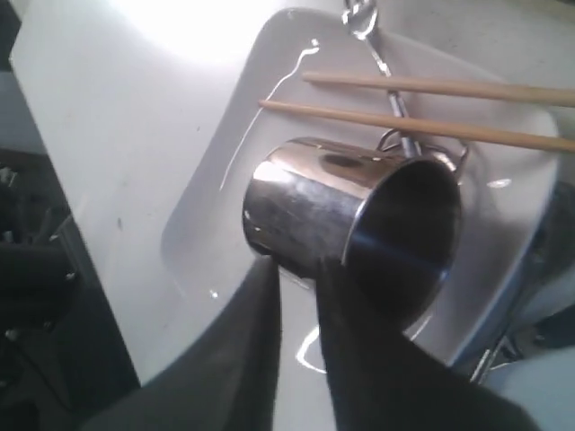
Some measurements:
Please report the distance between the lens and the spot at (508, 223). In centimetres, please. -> Around 21.9 centimetres.
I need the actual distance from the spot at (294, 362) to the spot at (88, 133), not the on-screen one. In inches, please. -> ~17.6 inches
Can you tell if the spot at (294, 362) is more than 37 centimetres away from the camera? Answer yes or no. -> No
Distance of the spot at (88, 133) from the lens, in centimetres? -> 58.5 centimetres.
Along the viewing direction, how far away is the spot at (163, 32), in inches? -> 20.5 inches from the camera.
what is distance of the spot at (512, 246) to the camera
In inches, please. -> The depth is 8.5 inches.
